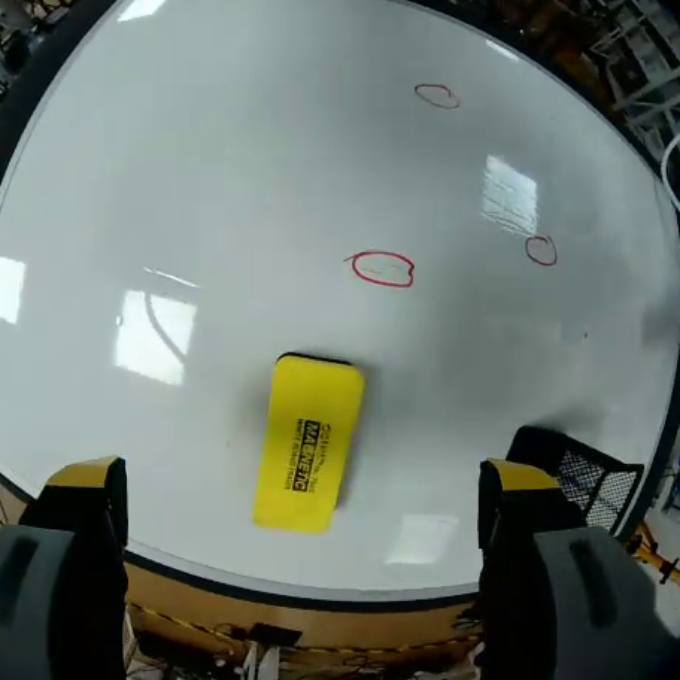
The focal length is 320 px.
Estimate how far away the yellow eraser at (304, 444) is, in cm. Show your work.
Real size ≈ 4.7 cm
Endpoints: (265, 438), (348, 451)
Size in the image = sqrt((348 - 265)^2 + (451 - 438)^2) = 84 px
Depth = focal length * real size / size in the image = 320 * 4.7 / 84 = 17.9 cm
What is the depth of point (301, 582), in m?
0.195
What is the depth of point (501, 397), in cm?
19.4
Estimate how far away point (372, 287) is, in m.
0.190
